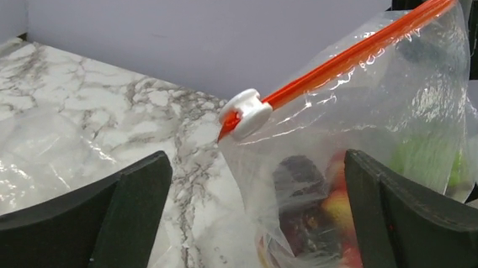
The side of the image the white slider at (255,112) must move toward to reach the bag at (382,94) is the right.
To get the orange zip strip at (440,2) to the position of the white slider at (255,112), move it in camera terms 11.6 centimetres left, 7.1 centimetres down and 4.9 centimetres back.
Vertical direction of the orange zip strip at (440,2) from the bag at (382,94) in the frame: up
